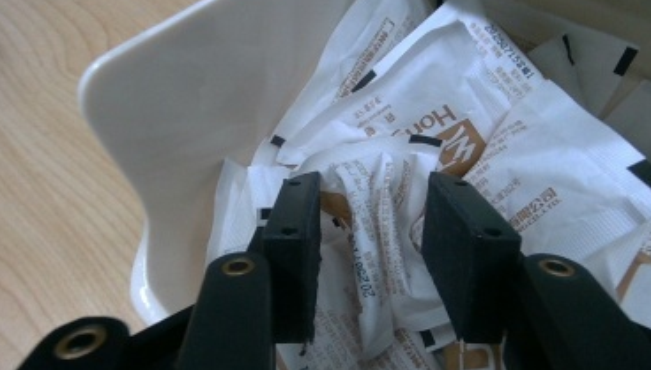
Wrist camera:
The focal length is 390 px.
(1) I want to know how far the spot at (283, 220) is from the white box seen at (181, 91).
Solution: 4.0cm.
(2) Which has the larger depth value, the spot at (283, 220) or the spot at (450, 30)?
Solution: The spot at (450, 30).
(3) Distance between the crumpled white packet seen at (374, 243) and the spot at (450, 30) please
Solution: 6.0cm.
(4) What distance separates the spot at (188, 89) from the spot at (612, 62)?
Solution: 12.2cm.
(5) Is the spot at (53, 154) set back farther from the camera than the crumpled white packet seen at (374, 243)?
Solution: Yes.
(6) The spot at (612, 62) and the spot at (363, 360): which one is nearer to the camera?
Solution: The spot at (363, 360).
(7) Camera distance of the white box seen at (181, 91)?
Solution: 8.8cm.
